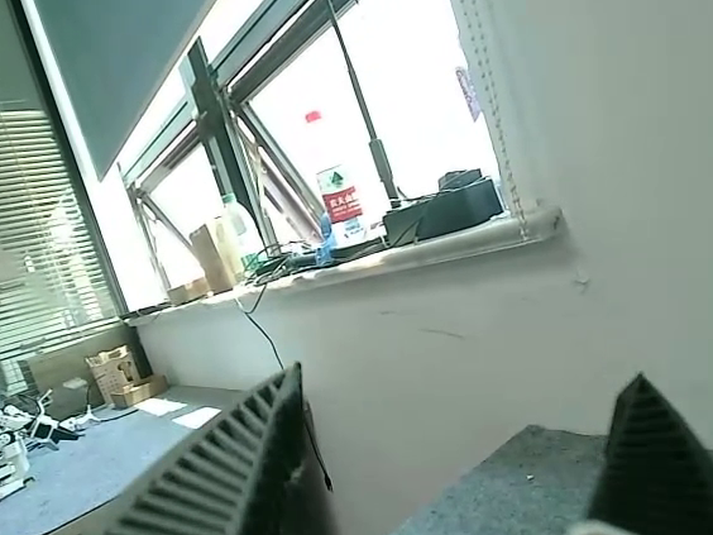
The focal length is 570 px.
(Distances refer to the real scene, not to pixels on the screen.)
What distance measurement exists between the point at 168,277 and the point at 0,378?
0.66 m

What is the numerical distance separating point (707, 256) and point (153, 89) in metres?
1.21

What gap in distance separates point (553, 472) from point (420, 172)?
1.636ft

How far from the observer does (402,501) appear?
1.03 meters

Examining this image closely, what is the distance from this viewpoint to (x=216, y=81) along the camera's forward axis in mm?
1400

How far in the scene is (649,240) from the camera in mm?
560

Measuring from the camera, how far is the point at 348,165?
954mm

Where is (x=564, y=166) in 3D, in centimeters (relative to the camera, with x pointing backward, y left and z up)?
(-61.1, -22.2, 10.8)

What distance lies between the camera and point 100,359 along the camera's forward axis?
1.98m

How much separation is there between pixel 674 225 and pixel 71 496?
111.5 cm

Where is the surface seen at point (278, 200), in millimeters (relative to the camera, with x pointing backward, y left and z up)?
(-1479, 201, 173)

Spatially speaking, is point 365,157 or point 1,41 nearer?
point 365,157

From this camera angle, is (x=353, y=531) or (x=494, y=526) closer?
(x=494, y=526)

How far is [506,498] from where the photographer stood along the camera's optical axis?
1.956 ft

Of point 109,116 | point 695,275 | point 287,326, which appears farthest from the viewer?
point 109,116

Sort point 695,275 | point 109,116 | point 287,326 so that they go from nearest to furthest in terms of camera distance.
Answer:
point 695,275
point 287,326
point 109,116

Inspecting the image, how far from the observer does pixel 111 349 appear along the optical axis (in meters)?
2.09

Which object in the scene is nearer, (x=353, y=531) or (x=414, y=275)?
(x=414, y=275)

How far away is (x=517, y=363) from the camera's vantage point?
730mm

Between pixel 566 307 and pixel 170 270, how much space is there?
1.76 metres

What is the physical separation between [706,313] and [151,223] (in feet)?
6.45

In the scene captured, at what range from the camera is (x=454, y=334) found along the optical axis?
2.658ft

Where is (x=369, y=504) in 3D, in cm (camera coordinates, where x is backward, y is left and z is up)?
(-113.0, -2.6, -47.1)
